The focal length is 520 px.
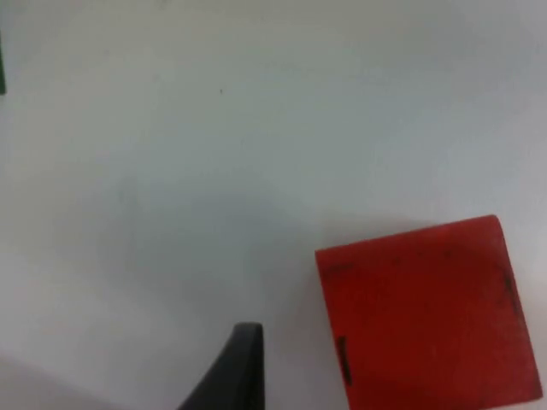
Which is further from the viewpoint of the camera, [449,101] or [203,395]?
[449,101]

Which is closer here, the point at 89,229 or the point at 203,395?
the point at 203,395

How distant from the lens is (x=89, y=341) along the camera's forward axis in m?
0.197

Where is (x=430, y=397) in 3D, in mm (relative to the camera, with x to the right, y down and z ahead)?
(39, 46, 134)

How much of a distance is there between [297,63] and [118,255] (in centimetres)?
9.8

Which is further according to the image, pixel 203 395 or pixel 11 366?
pixel 11 366

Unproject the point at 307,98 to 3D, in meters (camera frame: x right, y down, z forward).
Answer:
(0.011, -0.043, 0.193)

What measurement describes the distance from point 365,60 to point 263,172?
5.5cm

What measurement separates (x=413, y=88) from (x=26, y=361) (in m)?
0.176

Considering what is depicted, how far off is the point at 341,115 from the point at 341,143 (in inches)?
0.40

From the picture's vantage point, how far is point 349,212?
187mm

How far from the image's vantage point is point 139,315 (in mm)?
195

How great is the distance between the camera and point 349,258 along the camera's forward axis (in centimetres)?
14.0

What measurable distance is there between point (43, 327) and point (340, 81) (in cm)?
14.5

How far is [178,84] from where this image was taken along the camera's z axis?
20.0 cm

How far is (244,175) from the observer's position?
19.4 cm

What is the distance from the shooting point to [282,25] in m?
0.196

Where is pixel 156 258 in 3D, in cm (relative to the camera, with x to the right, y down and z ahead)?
(-4.5, 1.6, 19.6)

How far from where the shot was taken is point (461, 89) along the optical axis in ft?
0.607

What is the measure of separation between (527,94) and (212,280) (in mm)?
128

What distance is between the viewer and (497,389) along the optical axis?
0.132 m
